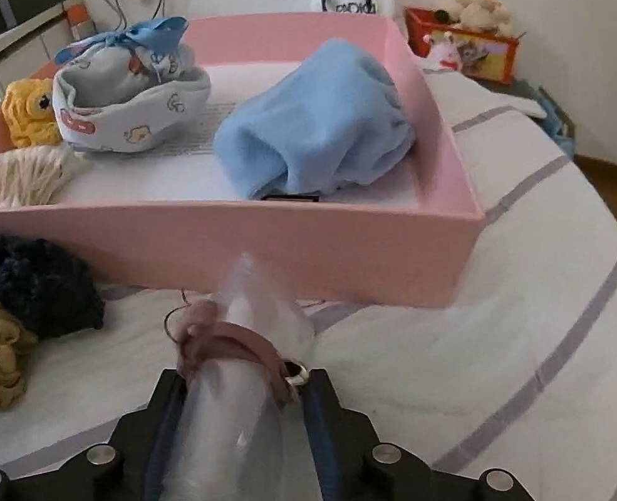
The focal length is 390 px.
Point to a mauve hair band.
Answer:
[229,348]

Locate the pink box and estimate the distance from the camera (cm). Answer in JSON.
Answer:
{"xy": [311, 251], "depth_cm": 12.9}

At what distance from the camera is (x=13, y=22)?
796 millimetres

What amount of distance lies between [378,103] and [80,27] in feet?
4.62

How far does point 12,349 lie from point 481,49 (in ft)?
4.42

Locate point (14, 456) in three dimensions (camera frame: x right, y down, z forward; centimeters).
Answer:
(-10.5, 7.5, 9.5)

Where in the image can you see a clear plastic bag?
[242,382]

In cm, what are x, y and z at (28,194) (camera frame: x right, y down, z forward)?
(-15.2, -3.5, 17.1)

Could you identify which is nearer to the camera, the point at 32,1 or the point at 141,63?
the point at 141,63

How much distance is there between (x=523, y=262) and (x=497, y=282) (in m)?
0.02

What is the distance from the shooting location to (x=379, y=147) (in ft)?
0.52

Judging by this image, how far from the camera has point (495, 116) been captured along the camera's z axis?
0.25 meters

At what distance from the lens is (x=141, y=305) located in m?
0.14

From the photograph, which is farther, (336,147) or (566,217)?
(566,217)

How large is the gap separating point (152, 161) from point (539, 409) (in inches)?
9.07

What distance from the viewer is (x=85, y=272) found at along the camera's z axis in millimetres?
139

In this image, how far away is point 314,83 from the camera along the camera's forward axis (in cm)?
16.2

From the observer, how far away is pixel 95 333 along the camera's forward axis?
134 millimetres

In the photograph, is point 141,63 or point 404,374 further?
point 141,63

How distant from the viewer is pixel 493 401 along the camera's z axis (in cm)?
11.9
